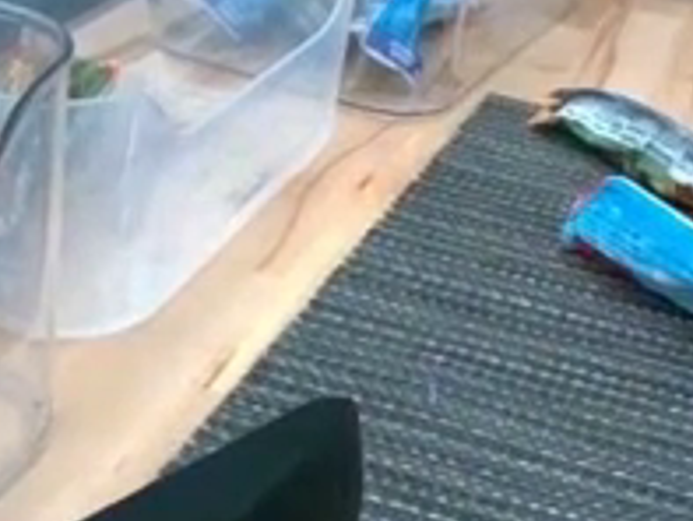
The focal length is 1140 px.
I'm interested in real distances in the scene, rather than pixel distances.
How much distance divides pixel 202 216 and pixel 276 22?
138 mm

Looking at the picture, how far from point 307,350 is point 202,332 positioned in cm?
3.4

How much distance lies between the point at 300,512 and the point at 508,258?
0.331 metres

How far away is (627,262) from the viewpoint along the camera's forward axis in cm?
39.1

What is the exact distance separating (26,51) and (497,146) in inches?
9.39

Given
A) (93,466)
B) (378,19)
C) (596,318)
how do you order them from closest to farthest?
(93,466) → (596,318) → (378,19)

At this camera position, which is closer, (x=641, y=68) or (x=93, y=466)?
(x=93, y=466)

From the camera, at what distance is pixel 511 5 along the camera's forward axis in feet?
1.814

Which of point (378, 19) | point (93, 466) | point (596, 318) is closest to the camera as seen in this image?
point (93, 466)

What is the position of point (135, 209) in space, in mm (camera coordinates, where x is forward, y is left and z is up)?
(354, 59, 15)

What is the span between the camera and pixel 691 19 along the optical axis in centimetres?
65.1

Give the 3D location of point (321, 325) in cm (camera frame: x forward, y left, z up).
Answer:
(38.0, 0.6, -2.1)

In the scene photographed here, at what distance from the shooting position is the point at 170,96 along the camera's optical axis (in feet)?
1.684

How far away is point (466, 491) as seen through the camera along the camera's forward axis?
315 mm

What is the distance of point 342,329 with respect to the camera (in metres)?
0.378

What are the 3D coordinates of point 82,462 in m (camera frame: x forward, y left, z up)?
(0.325, 0.067, -0.054)

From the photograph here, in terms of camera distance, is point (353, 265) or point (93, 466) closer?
point (93, 466)

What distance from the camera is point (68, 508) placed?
310 millimetres

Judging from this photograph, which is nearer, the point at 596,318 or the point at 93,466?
the point at 93,466

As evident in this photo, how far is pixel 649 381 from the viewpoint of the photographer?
1.172ft

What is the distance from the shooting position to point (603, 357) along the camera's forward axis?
368 millimetres

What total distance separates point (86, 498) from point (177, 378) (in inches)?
2.06

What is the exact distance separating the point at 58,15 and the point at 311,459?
460 millimetres
